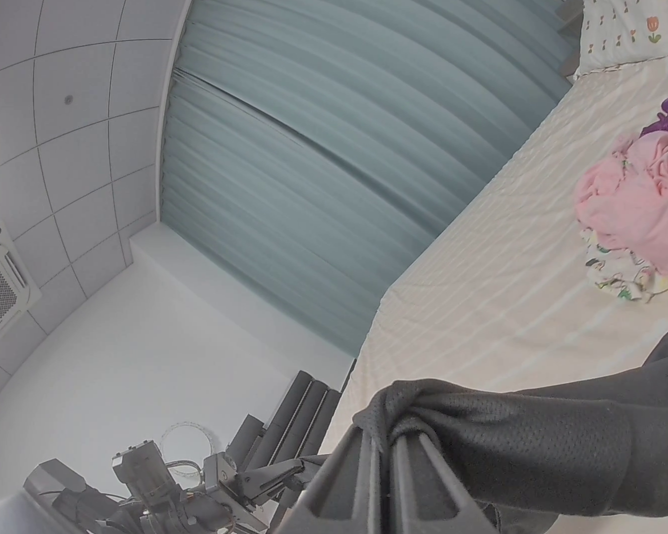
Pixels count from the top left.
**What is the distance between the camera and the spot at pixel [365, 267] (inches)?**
Roughly 81.9 in.

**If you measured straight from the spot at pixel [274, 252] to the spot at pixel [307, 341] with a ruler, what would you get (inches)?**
Roughly 40.1 in.

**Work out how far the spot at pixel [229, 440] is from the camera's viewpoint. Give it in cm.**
Roughly 206.0 cm.

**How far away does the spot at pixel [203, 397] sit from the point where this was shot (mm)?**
Roughly 2221 mm.

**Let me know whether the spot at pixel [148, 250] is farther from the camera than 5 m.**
No.

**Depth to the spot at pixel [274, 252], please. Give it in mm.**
Roughly 2394 mm.

